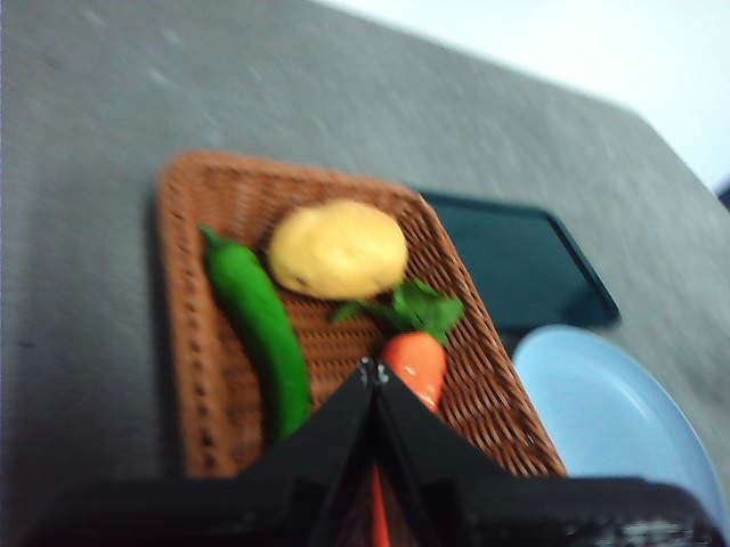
> With respect to the gripper, is the potato at pixel 340,250 located on the left or on the right?
left
> Compared with the jaws, is the blue plate at pixel 614,424 on the left or the right?
right
> In image terms, is the wicker basket at pixel 236,194 left of the end effector? (Y/N)
Y
> what sideways move puts the gripper in line with the green pepper at pixel 242,284? Report lengths in centimeters. Just the number. Use signs: + is left.
+7.5
> I'd like the distance from the camera to the potato at pixel 340,250. Report lengths in centimeters. Just the number.
30.8
